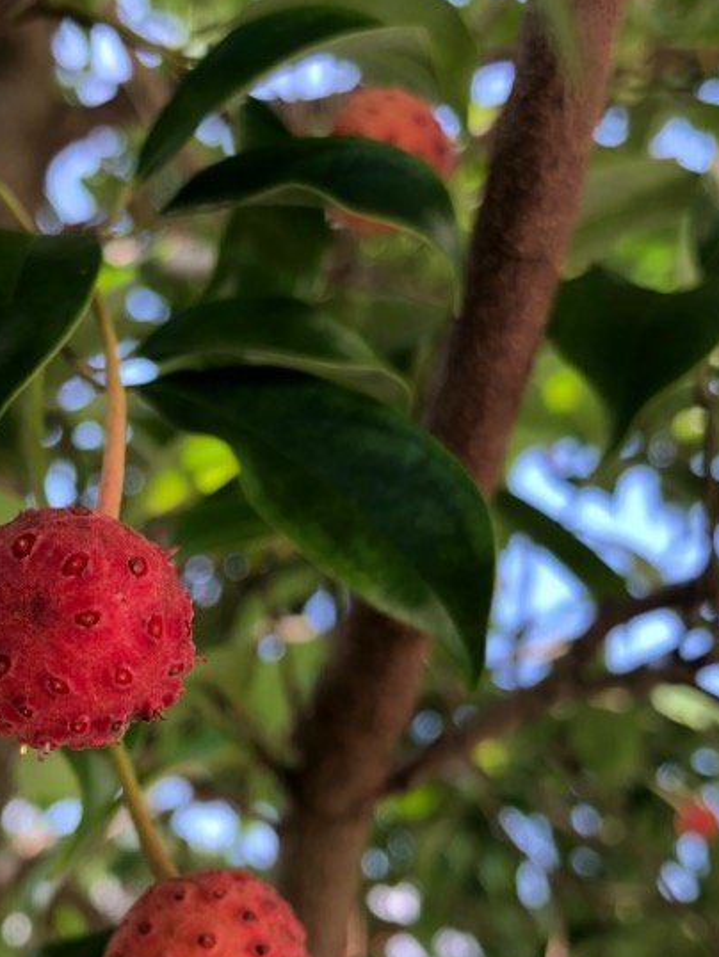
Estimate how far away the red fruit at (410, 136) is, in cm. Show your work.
Opposite edges: (387, 86), (387, 229)
True size: about 2.1 cm
Apparent size = 229 - 86 = 143 px
Focal length: about 1540 px
Depth = focal length * true size / apparent size = 1540 * 2.1 / 143 = 22.6 cm
